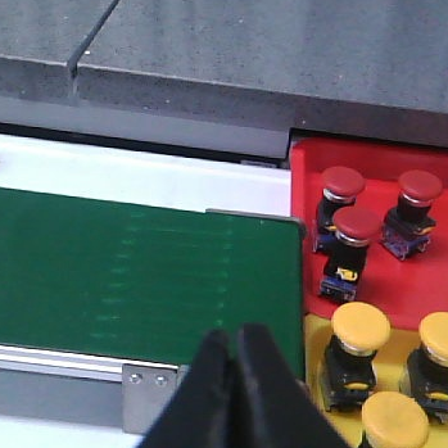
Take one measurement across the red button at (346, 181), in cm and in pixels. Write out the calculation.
Actual span ≈ 3.5 cm
Endpoints: (324, 181), (365, 181)
Span in pixels = 365 - 324 = 41 px
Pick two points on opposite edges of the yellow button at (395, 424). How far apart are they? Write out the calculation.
Actual span ≈ 3.6 cm
Endpoints: (362, 424), (428, 424)
Span in pixels = 428 - 362 = 66 px
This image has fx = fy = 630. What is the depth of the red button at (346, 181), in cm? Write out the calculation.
Distance = focal length · actual span / span in pixels = 630 · 3.5 / 41 = 53.8 cm
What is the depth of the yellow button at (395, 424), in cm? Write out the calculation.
Distance = focal length · actual span / span in pixels = 630 · 3.6 / 66 = 34.4 cm
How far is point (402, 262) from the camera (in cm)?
57.0
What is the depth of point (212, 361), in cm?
9.8
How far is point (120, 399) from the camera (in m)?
0.413
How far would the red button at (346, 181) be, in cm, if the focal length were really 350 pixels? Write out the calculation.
Distance = focal length · actual span / span in pixels = 350 · 3.5 / 41 = 29.9 cm
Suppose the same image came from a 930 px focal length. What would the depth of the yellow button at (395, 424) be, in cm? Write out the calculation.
Distance = focal length · actual span / span in pixels = 930 · 3.6 / 66 = 50.7 cm
